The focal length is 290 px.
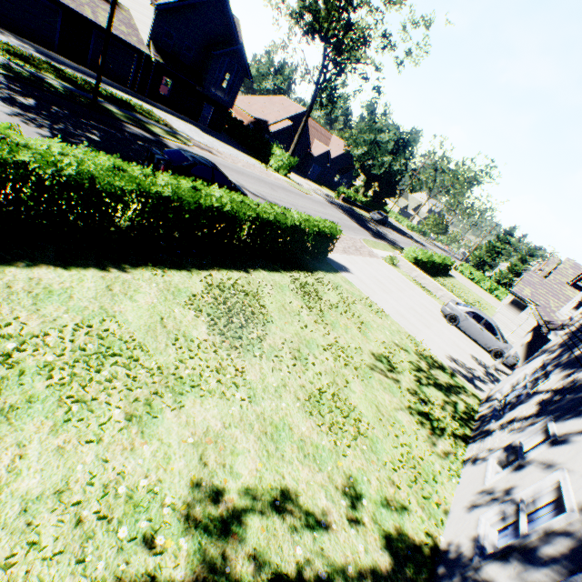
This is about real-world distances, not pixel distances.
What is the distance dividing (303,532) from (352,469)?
1.67 meters

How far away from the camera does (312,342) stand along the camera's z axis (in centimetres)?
842

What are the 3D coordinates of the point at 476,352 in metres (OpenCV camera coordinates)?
(10.41, 3.44, 16.30)

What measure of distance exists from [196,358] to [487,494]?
5.99 meters

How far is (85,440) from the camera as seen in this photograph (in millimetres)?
3760

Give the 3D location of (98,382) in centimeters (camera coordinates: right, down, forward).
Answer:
(-289, 138, 438)

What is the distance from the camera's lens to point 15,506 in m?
3.01

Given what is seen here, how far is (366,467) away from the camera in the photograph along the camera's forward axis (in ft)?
18.9

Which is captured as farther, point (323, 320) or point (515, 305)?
point (515, 305)

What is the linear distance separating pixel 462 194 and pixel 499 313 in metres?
59.5

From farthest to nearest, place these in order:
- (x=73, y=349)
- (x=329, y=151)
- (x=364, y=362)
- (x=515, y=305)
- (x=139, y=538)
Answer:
(x=329, y=151)
(x=515, y=305)
(x=364, y=362)
(x=73, y=349)
(x=139, y=538)

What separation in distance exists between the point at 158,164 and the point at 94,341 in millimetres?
8444

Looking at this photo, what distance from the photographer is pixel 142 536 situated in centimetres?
332

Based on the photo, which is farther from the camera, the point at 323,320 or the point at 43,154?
the point at 323,320

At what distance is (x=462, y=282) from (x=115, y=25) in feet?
154

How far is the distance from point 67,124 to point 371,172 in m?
43.1

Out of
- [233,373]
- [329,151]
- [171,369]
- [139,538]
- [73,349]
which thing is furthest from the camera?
[329,151]

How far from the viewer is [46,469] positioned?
11.0 ft

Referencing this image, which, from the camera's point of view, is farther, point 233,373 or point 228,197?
point 228,197

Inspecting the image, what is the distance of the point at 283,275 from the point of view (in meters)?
11.2

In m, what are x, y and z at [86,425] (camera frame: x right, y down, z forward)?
(-2.74, 1.80, 3.91)

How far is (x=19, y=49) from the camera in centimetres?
1802

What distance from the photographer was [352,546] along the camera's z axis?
441 cm
